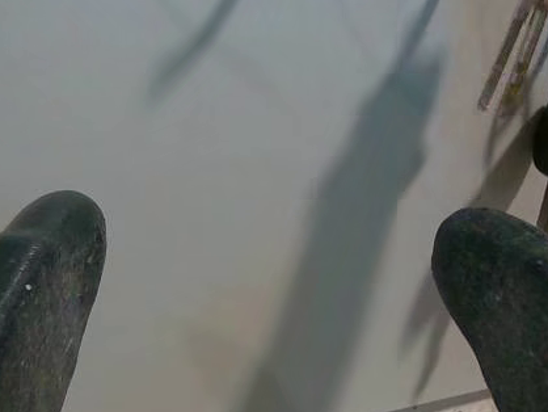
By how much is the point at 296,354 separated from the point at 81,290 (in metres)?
0.102

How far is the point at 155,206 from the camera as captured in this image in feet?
0.424

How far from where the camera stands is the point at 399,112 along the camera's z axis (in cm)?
15.9

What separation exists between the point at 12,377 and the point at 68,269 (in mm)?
20

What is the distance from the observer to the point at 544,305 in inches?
2.95

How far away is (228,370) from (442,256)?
8.3 centimetres

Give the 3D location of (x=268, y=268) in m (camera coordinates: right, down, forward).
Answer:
(-0.002, 0.018, 0.155)

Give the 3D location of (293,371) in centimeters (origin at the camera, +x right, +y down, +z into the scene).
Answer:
(0.6, 5.3, 17.6)

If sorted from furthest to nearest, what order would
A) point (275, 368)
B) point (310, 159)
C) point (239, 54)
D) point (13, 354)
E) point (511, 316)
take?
point (275, 368), point (310, 159), point (239, 54), point (511, 316), point (13, 354)

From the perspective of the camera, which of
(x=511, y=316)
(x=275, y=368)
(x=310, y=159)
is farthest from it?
(x=275, y=368)

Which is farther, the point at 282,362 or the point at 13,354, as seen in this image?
the point at 282,362

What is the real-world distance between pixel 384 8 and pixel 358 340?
10.8 centimetres

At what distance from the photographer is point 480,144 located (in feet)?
0.599

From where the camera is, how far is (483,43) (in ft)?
0.547

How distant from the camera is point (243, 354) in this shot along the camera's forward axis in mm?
162

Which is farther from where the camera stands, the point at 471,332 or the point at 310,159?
the point at 310,159

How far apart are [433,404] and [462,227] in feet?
0.514

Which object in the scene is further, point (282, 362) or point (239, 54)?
point (282, 362)

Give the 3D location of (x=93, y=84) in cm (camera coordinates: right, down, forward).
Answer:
(-3.9, -2.6, 11.2)

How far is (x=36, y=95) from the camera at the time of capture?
10.6cm

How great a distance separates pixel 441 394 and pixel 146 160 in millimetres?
168

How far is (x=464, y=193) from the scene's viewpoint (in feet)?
0.615

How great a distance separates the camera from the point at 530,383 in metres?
0.078
